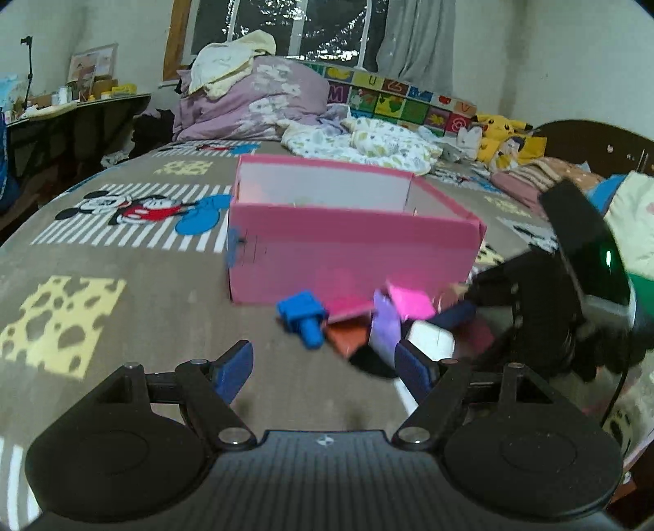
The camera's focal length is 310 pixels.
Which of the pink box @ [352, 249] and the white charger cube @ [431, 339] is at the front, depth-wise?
white charger cube
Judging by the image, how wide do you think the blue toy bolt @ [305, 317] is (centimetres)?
3.8
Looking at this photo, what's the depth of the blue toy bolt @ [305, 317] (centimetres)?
26.2
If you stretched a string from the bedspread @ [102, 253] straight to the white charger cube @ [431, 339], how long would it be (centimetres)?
40.0
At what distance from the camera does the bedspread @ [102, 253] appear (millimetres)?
325
